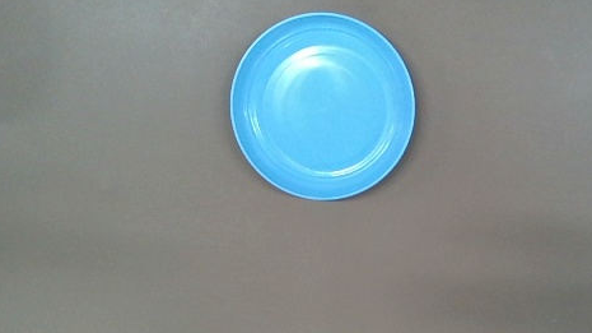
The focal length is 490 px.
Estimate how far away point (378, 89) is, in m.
0.540
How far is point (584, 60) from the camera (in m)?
0.539
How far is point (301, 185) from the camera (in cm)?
55.7
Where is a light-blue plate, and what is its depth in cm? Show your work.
Position in the image: (321, 98)
Edge pixels: (322, 13), (322, 199)
Span in the image = 199 - 13 = 186 px
Actual span ~ 20.0 cm
Distance = focal length * actual span / span in the image = 490 * 20.0 / 186 = 52.7 cm
